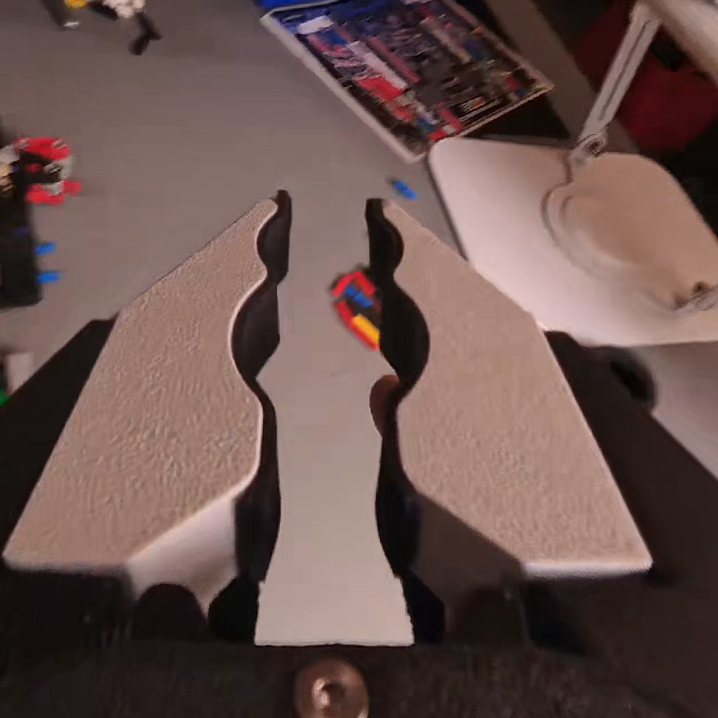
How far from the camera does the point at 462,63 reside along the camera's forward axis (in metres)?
0.48

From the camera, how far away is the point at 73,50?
0.35m

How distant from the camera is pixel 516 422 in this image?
0.269 ft

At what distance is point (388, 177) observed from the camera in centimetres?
39.1

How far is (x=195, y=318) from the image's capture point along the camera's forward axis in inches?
3.74

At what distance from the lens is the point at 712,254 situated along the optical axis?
0.46 metres

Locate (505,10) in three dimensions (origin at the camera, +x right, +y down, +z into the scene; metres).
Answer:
(0.141, -0.336, 0.557)

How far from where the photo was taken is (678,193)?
488 millimetres

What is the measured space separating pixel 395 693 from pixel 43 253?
0.29 m

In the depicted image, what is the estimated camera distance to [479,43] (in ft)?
1.68

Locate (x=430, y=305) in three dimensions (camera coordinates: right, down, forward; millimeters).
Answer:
(11, -9, 100)

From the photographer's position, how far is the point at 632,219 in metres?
0.44

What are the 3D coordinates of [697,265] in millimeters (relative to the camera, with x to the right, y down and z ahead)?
(239, -70, 446)
